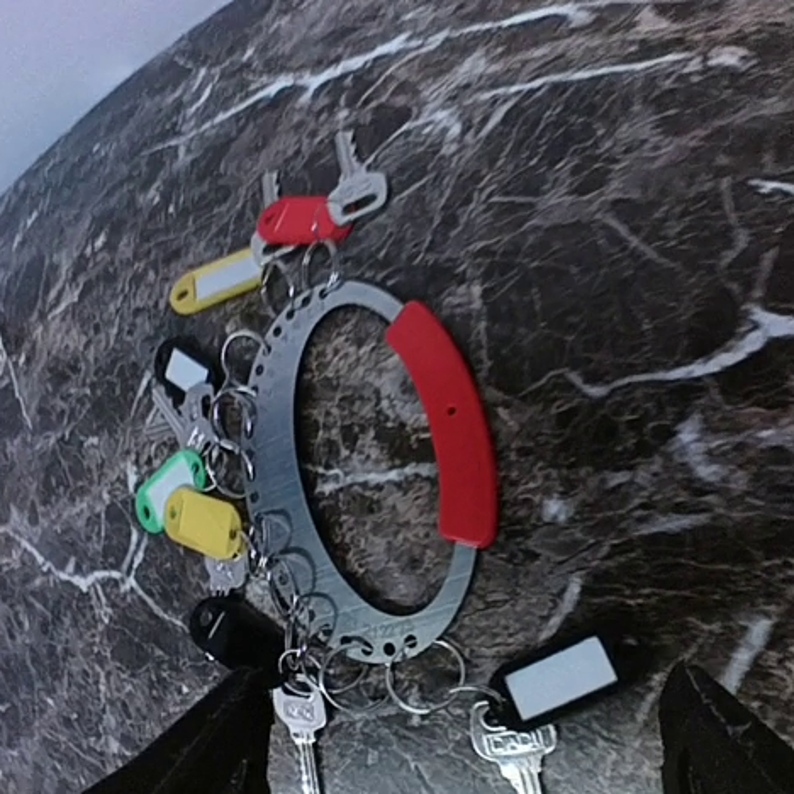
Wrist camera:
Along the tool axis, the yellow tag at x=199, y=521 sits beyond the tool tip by 10.7 centimeters.
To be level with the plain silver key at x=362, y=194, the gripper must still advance 16.3 centimeters.
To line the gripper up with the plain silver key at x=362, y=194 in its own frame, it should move 4.0 centimeters to the left and 7.1 centimeters up.
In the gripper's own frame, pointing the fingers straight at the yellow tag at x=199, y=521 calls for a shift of 10.4 centimeters to the left and 4.3 centimeters down.
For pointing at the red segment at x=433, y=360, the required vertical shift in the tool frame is up.
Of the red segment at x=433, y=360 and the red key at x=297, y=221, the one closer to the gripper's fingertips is the red segment.
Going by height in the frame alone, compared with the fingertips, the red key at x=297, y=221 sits higher.
